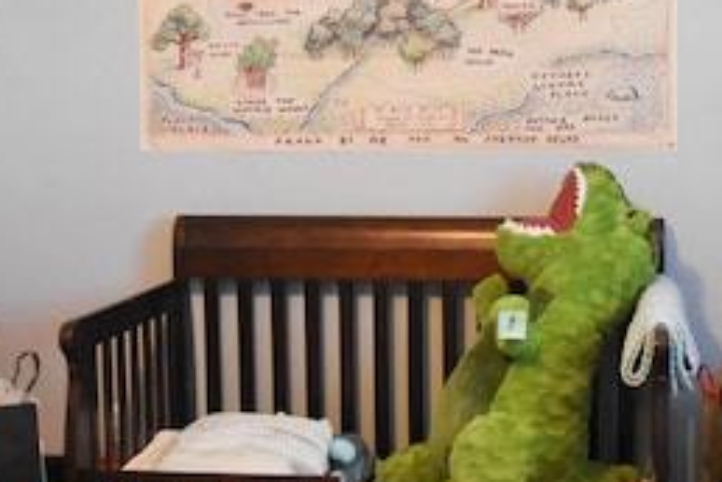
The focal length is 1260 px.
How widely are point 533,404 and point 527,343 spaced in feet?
0.45

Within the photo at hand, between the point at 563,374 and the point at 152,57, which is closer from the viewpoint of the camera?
the point at 563,374

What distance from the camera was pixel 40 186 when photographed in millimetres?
3390

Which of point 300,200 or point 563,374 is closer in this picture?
point 563,374

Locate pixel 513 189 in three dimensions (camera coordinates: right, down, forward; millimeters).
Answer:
(381, -129, 3127)

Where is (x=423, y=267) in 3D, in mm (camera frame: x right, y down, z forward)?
(156, 64, 3100)

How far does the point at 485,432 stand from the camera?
269cm

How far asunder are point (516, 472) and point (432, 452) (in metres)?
0.32

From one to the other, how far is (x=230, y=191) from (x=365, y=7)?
0.58 meters

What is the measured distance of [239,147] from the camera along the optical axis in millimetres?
3258

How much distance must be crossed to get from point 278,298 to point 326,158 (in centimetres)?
37

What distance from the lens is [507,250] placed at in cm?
280

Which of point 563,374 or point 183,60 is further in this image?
point 183,60

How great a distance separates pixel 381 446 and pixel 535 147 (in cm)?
85

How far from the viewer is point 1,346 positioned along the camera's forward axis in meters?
3.47

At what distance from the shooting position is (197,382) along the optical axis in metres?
3.30

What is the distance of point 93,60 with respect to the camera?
3315 millimetres

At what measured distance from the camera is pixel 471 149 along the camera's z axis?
10.3 ft

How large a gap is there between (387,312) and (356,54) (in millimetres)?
647

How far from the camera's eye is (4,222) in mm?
3423

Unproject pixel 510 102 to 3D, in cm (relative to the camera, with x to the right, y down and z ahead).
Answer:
(37, -34, 310)
